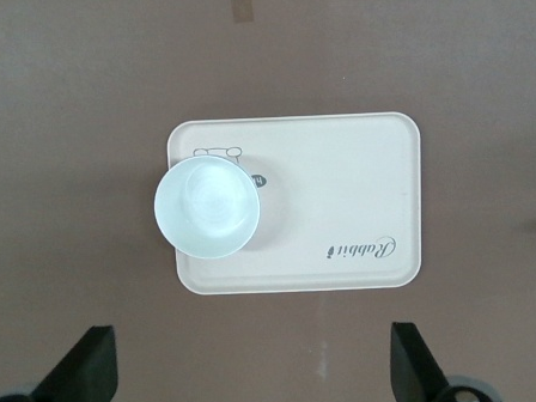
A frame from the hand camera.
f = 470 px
For my lab report, what is the width of the white bowl at (x=207, y=199)?
A. 193 mm
B. 118 mm
C. 72 mm
Answer: B
Can you tell how far the tray at (x=335, y=176) is from the camera?
A. 572 mm
B. 816 mm
C. 281 mm
D. 401 mm
Answer: A
From this vantage point, how far off is the white bowl at (x=207, y=199)?
A. 271 mm
B. 562 mm
Answer: B
